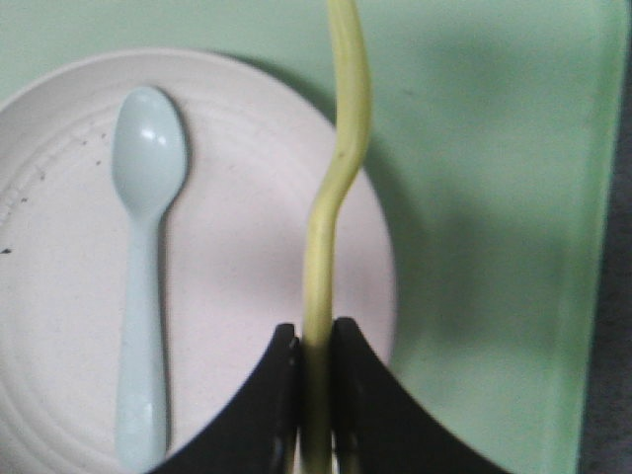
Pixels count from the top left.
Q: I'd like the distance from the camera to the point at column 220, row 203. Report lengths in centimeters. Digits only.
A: 21
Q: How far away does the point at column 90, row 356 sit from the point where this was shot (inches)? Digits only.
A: 8
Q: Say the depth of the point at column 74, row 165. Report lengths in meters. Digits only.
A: 0.22
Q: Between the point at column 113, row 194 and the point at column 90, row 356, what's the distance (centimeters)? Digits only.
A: 7
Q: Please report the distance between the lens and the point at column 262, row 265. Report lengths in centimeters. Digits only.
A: 21
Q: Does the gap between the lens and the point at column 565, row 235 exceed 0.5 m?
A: no
